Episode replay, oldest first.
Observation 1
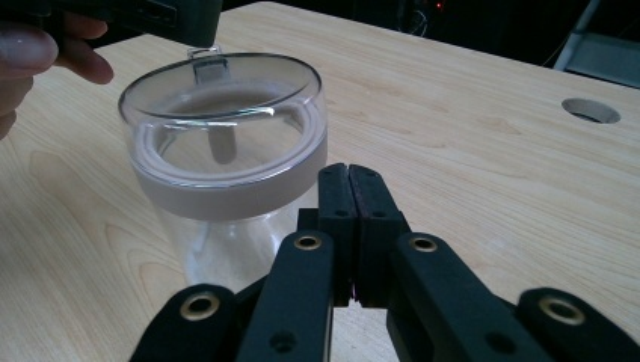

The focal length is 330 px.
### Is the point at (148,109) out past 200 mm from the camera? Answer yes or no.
No

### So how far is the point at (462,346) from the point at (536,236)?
201 mm

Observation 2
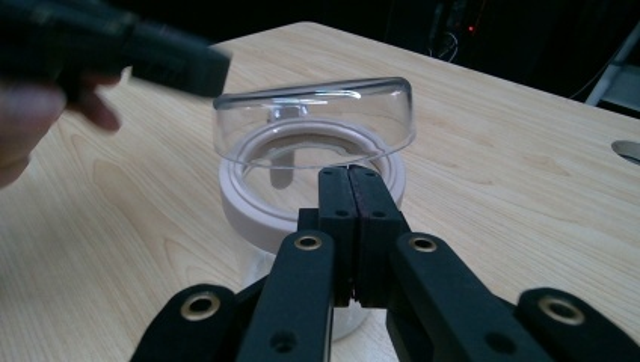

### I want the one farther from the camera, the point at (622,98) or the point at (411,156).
The point at (622,98)

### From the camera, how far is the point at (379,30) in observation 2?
1432 mm

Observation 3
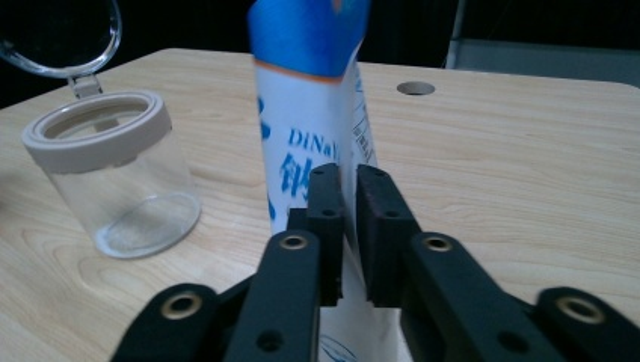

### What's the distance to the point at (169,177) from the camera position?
219 mm

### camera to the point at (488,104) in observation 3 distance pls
379 mm

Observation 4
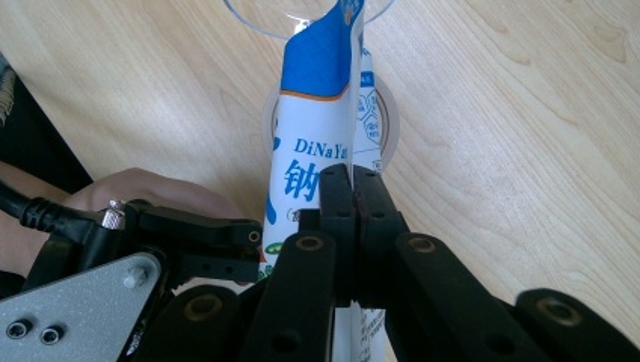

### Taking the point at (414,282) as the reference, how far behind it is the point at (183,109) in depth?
220 mm

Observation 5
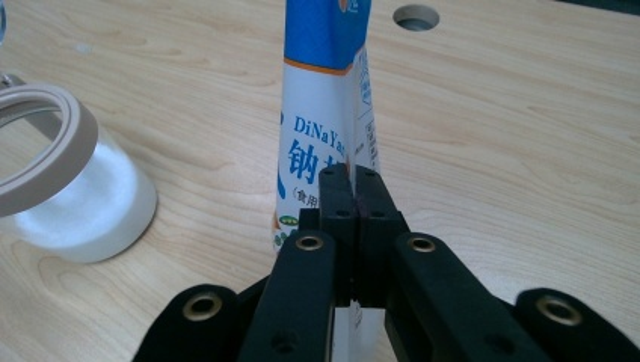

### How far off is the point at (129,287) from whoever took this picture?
217 mm

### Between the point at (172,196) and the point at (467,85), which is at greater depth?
The point at (467,85)

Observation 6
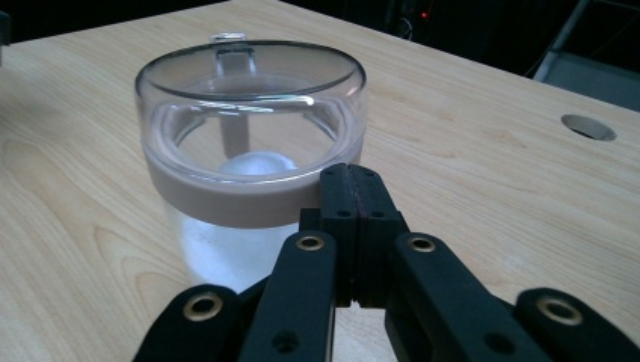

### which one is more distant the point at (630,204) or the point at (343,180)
The point at (630,204)

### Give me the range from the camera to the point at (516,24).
1374 mm

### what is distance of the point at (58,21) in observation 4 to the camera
288 mm

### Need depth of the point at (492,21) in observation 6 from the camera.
1303 mm

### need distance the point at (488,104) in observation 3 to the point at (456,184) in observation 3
166 mm

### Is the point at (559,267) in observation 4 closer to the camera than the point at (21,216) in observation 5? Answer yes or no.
No

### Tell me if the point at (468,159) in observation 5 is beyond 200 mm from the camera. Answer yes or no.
Yes

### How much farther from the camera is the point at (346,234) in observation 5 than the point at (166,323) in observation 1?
28 mm

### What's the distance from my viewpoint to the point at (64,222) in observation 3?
265 mm

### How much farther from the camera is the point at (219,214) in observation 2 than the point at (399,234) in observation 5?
164 mm

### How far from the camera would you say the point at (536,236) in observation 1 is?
208 mm

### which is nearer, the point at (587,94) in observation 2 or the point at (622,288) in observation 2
The point at (622,288) in observation 2

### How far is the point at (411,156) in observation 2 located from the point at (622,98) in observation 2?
1435 mm

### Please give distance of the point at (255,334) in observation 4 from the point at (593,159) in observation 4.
328 mm

